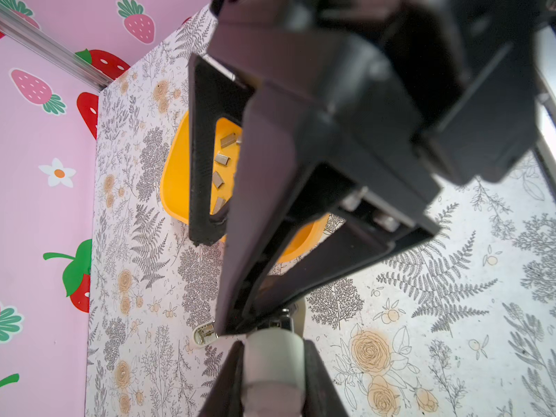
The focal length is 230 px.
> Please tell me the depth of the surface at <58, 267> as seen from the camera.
18.3 in
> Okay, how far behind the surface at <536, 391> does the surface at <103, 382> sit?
8.5 in
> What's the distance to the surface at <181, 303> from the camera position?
14.3 in
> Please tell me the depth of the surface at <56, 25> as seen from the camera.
20.7 in
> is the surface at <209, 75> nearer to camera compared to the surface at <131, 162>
yes
